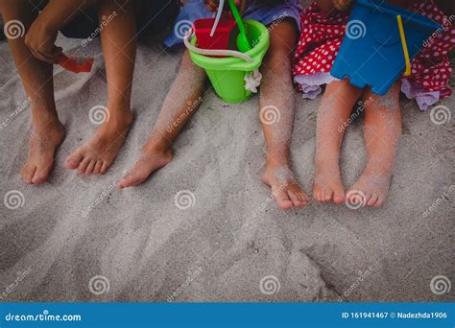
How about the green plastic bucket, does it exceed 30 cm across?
No

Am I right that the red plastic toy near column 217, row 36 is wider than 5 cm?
Yes

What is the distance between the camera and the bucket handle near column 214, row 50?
110.9 cm

